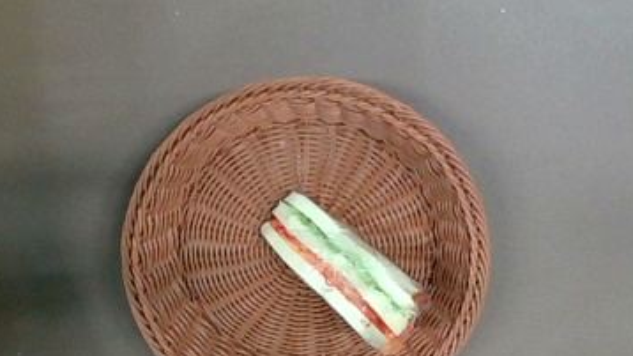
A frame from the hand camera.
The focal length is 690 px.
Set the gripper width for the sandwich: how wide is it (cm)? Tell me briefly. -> 5.2 cm wide.
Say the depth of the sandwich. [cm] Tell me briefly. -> About 51.1 cm.
